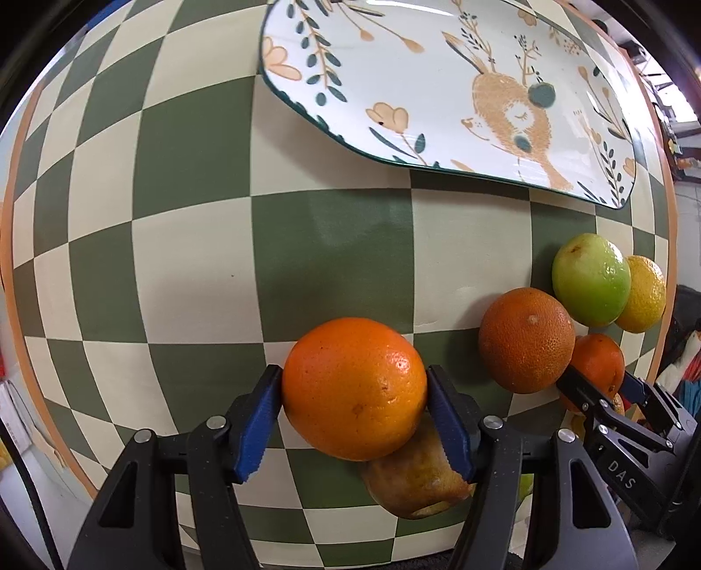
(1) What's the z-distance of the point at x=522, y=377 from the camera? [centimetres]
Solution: Maybe 10 centimetres.
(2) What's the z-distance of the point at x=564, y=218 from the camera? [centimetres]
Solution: 13 centimetres, roughly.
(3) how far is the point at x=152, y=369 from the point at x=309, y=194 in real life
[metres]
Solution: Around 0.14 metres.
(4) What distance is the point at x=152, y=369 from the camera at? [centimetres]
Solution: Somewhere near 13 centimetres.
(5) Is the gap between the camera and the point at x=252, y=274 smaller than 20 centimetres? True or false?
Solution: true
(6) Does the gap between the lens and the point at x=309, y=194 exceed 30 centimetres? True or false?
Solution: false
